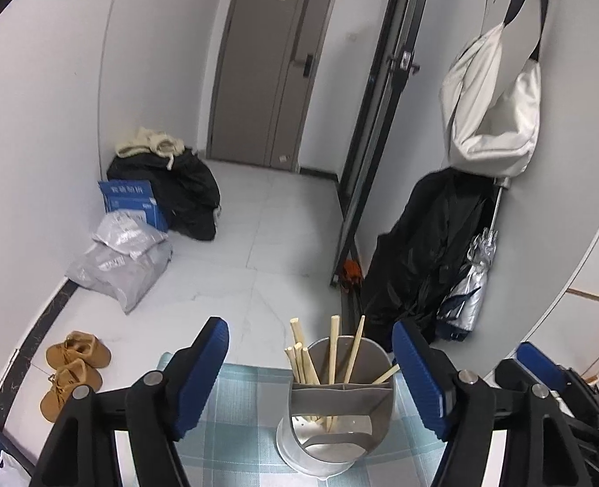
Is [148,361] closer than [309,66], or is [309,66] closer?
[148,361]

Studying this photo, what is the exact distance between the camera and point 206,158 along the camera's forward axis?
92.89 inches

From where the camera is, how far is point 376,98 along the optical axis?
1.643m

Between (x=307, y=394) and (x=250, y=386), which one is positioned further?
(x=250, y=386)

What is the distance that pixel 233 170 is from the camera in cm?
224.7

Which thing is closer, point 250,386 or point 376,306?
point 250,386

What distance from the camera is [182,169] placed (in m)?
1.112

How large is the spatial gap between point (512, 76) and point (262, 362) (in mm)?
1033

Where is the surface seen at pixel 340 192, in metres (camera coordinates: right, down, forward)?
(0.337, -0.422, 2.198)

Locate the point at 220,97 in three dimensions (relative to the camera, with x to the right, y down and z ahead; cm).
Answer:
(-70.0, -128.8, 209.7)

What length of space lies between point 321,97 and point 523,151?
2.085m

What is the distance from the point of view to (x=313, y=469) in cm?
23.5

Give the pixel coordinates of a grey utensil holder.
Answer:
[341,400]

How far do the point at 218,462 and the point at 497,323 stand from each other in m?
0.506

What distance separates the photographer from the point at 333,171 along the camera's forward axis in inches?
96.65

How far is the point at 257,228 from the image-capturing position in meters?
1.539

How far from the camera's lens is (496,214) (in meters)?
0.416

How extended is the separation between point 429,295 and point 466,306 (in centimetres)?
8.4
